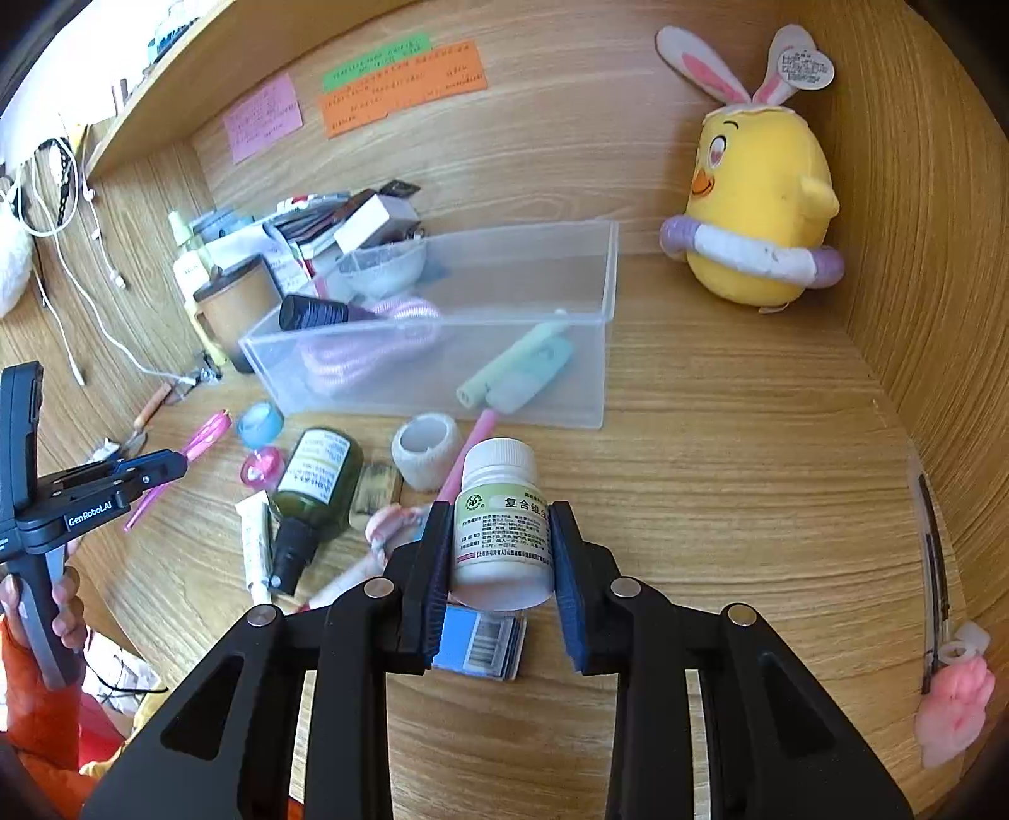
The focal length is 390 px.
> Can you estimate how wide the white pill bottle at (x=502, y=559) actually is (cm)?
Approx. 2.6 centimeters.
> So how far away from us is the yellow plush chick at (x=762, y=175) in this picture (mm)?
Approx. 181 millimeters.
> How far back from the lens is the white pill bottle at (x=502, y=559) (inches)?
Approx. 3.7 inches.
